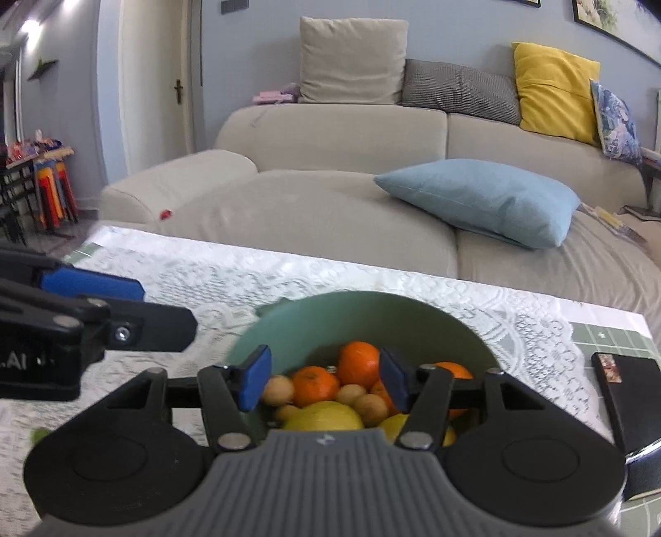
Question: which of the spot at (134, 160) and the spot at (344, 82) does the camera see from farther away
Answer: Of the spot at (134, 160) and the spot at (344, 82), the one with the larger depth is the spot at (134, 160).

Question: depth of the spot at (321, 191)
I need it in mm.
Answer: The spot at (321, 191) appears at a camera distance of 783 mm.

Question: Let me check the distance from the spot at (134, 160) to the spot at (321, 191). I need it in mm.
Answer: A string stretched from the spot at (134, 160) to the spot at (321, 191) would measure 2180 mm.

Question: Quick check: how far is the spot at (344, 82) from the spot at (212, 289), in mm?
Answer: In the real scene, the spot at (344, 82) and the spot at (212, 289) are separated by 1060 mm, point to point.

